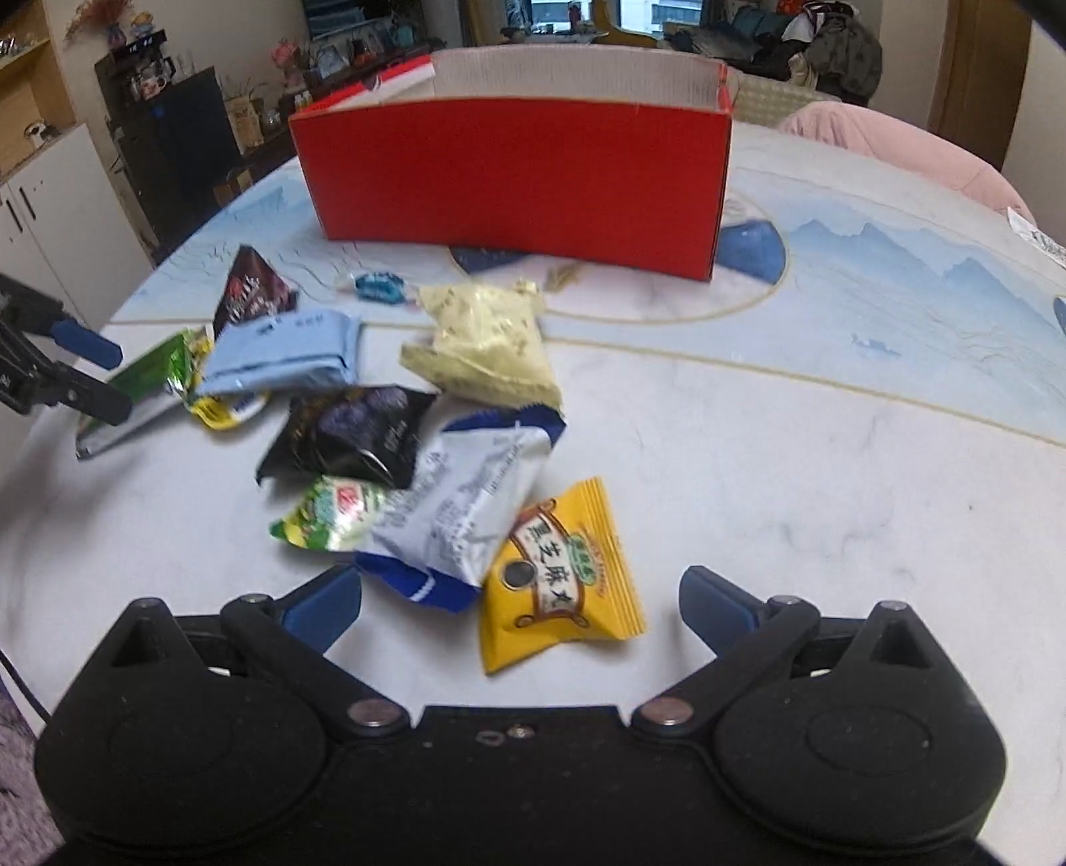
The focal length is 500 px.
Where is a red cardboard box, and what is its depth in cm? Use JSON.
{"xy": [571, 151], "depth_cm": 22.9}
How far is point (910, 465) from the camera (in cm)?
18.9
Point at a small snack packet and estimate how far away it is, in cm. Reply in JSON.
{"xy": [560, 581], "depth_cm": 15.1}
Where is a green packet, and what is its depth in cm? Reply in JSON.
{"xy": [334, 515], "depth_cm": 18.0}
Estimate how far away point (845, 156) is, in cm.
43.6
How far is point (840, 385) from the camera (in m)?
0.22
